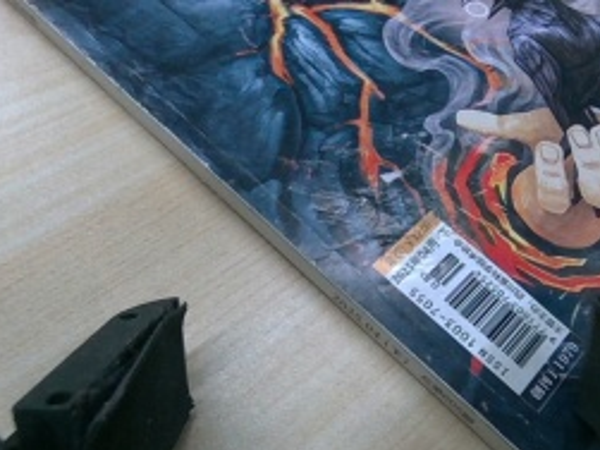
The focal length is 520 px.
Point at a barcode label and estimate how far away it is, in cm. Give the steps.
Position in the image: (438, 269)
Opposite edges: (404, 239), (560, 377)
Size in the image = √((560 − 404)² + (377 − 239)²) = 208 px
Physical size ≈ 4.3 cm
Depth = focal length × physical size / size in the image = 520 × 4.3 / 208 = 10.8 cm
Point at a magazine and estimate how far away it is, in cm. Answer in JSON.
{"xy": [498, 159], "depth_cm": 12.7}
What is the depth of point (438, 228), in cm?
11.7
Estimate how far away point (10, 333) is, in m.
0.107
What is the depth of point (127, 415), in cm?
6.8
